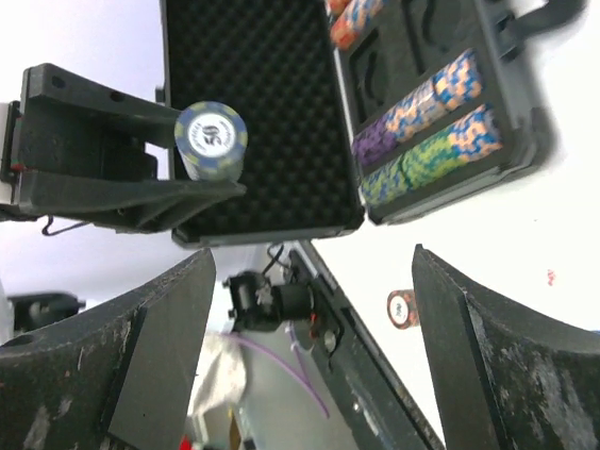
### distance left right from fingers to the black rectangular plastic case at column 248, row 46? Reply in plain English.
My estimate is 94 mm left.

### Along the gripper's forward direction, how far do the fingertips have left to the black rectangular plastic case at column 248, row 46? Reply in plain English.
405 mm from the fingertips.

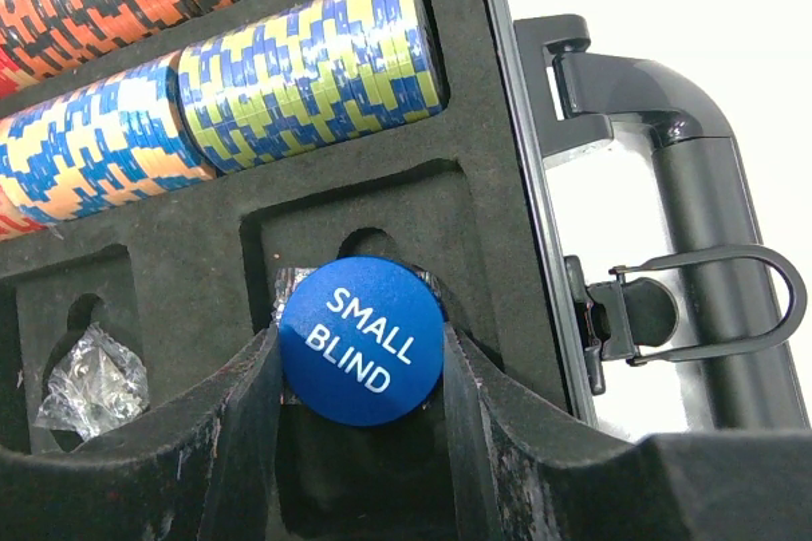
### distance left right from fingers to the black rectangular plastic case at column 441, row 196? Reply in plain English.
My estimate is 21 mm right.

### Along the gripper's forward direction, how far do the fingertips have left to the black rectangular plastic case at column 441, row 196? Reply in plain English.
28 mm from the fingertips.

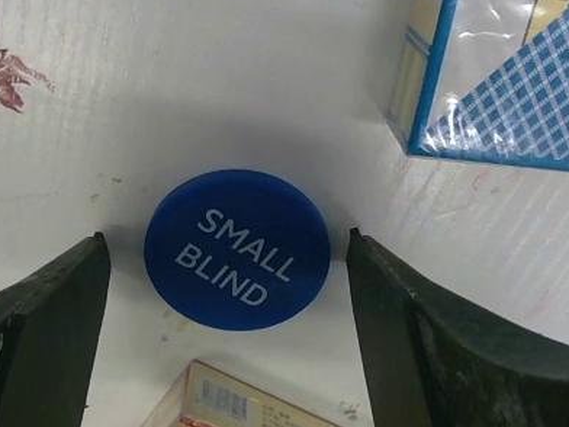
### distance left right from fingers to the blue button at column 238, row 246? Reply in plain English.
My estimate is 3 mm right.

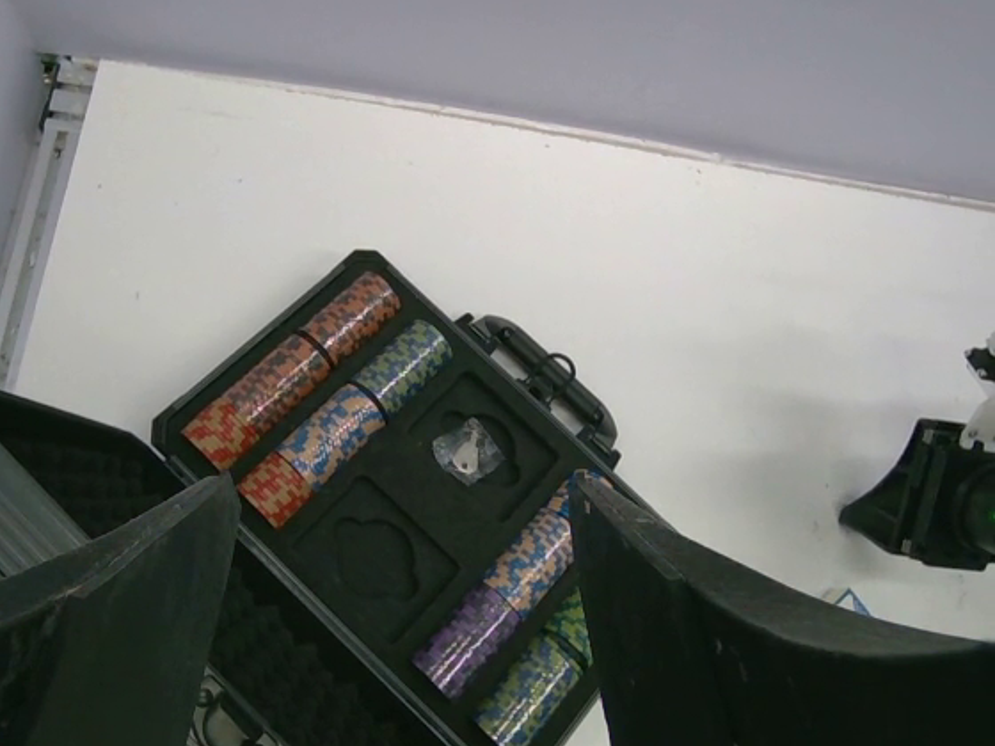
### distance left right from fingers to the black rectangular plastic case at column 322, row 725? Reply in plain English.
My estimate is 49 mm left.

